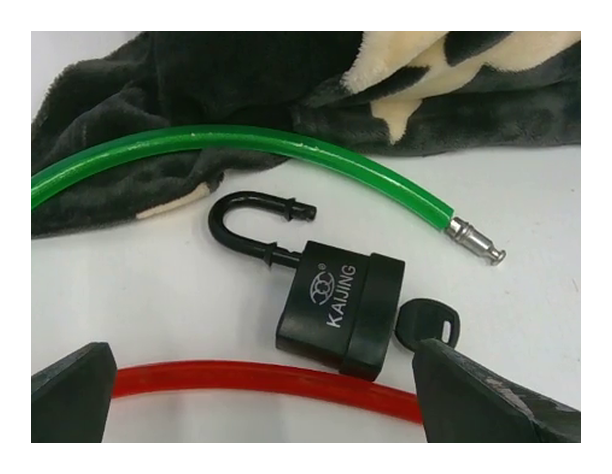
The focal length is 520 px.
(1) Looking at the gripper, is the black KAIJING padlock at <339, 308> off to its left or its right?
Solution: Right.
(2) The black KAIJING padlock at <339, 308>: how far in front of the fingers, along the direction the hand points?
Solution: 5.5 centimeters.
